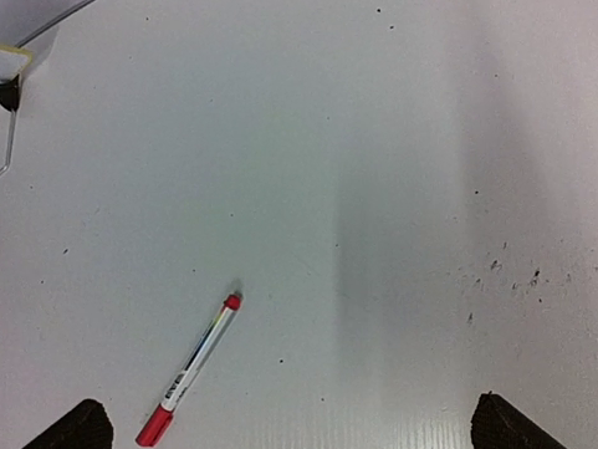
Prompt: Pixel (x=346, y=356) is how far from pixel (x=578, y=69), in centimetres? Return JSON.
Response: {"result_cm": 24.4}

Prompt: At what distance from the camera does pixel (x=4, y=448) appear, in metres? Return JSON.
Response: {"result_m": 0.359}

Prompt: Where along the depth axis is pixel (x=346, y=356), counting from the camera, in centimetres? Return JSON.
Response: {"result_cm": 25.2}

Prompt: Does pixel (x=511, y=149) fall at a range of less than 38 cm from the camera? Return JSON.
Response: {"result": true}

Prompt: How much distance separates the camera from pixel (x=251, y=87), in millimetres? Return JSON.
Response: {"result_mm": 335}

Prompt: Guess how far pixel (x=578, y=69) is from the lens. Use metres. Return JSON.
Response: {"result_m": 0.233}

